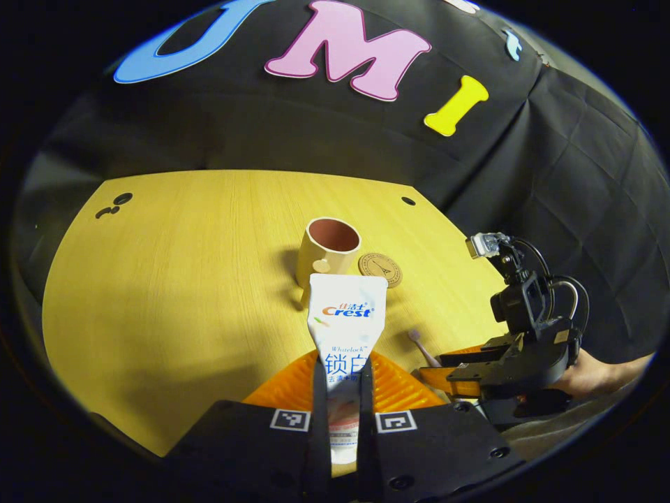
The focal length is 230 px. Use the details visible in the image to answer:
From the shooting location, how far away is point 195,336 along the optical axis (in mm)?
224

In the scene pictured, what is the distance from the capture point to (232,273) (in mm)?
317

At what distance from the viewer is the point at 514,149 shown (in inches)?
24.94

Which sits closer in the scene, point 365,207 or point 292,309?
point 292,309

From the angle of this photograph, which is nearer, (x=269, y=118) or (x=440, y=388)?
(x=440, y=388)

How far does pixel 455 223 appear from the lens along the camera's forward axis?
93.7 cm

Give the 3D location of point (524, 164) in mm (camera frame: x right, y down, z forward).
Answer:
(810, -441, 633)

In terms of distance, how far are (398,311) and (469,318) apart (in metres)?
0.182

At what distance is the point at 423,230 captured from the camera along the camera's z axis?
1.981 feet

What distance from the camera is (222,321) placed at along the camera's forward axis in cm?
25.4

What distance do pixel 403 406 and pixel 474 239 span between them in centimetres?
20.3

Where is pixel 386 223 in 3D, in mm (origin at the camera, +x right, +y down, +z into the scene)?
(135, -82, 566)

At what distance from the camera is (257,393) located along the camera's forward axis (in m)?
0.081

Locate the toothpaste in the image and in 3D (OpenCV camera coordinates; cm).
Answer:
(346, 328), at (0.6, 4.8, 11.5)

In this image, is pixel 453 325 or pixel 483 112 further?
pixel 483 112

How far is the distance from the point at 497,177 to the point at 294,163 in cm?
84.0

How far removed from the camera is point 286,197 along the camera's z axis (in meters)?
0.507

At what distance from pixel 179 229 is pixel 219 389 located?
314 mm
